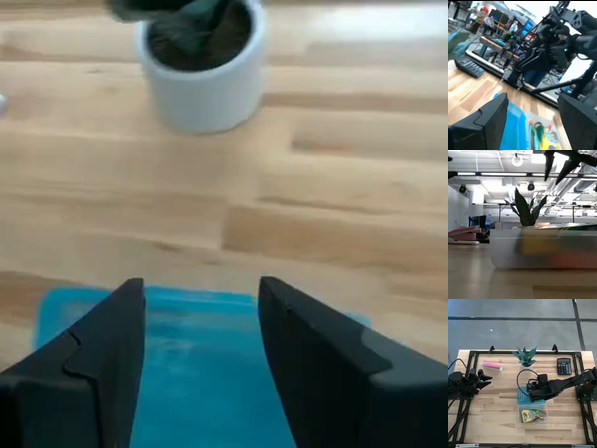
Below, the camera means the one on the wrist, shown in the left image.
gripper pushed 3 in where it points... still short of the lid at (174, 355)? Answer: Yes.
